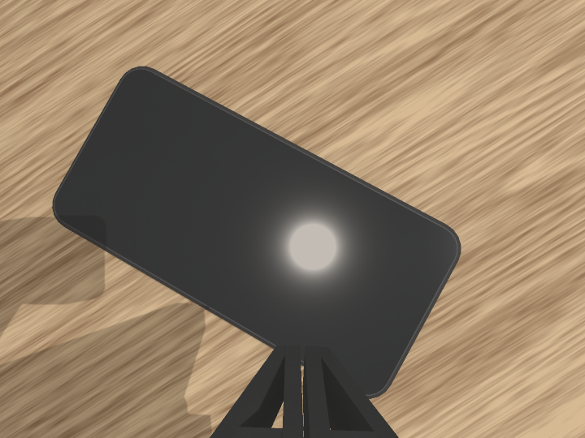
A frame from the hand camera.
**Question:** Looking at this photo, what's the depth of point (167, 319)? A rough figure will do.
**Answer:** 7 inches.

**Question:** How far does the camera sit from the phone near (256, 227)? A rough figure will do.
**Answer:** 7 inches.

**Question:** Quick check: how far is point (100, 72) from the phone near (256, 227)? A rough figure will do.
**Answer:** 4 inches.

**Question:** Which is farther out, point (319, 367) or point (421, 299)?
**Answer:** Point (421, 299).

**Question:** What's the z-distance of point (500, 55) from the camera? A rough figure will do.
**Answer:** 7 inches.

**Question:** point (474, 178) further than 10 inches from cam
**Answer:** No.

